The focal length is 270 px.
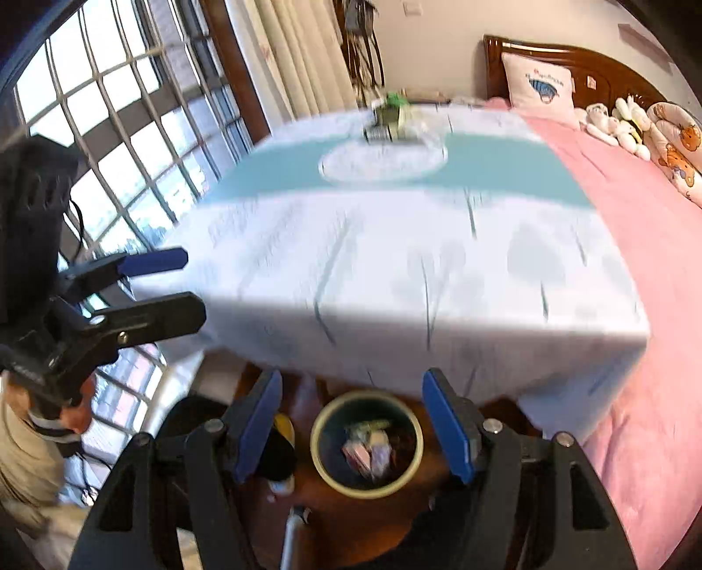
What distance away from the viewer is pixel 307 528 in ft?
1.890

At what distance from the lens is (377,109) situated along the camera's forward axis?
0.477 metres

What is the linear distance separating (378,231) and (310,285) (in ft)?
0.280

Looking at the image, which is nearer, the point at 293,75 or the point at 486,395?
the point at 486,395

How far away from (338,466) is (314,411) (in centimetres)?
24.1

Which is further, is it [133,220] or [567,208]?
[133,220]

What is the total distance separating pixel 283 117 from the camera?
71.9 centimetres

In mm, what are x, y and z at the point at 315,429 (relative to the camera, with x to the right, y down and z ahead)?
(-80, 282, 541)

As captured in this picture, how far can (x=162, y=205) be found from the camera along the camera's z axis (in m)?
0.563

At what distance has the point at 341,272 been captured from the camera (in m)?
0.228

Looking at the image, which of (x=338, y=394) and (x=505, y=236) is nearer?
(x=505, y=236)

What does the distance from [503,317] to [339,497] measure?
73.6cm

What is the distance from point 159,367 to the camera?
2.041 feet

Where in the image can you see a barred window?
(109, 132)

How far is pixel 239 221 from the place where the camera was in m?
0.330

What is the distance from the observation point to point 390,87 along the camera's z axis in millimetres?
1104

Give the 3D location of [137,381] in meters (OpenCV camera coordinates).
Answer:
(-0.600, 0.223, 0.549)

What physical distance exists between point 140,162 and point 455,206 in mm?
728
